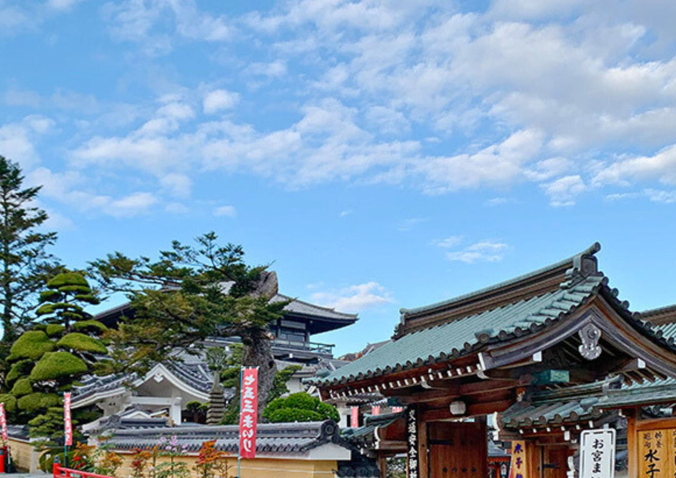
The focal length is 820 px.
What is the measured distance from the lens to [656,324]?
80.8 ft

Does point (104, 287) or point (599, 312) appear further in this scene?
point (104, 287)

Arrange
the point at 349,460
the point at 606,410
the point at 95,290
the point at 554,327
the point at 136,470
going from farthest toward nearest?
the point at 95,290, the point at 136,470, the point at 349,460, the point at 554,327, the point at 606,410

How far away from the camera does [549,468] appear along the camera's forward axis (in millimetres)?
12885

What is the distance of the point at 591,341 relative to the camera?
13.0 meters

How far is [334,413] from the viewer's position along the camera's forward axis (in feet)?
97.0

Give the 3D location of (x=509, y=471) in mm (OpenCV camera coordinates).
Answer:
(5368, 7304, 25794)

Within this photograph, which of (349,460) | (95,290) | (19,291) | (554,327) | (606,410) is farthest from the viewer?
(19,291)

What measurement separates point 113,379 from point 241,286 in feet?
37.4

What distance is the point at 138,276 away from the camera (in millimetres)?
28347

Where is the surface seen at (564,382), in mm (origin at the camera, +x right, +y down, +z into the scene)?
(3596, 2281, 13126)

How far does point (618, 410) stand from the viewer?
35.0ft

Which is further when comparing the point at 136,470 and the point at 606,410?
the point at 136,470

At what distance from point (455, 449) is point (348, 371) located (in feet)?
8.47

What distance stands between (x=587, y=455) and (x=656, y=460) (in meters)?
1.02

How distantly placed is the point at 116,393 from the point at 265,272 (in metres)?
11.7

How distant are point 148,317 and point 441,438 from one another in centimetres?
1447

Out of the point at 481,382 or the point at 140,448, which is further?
the point at 140,448

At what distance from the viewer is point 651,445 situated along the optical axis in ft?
33.4

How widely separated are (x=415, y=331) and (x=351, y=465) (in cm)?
348

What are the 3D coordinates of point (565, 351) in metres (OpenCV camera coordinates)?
(3.76, 1.87, 13.70)

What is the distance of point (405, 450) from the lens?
51.4ft

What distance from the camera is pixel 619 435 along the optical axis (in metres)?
11.4
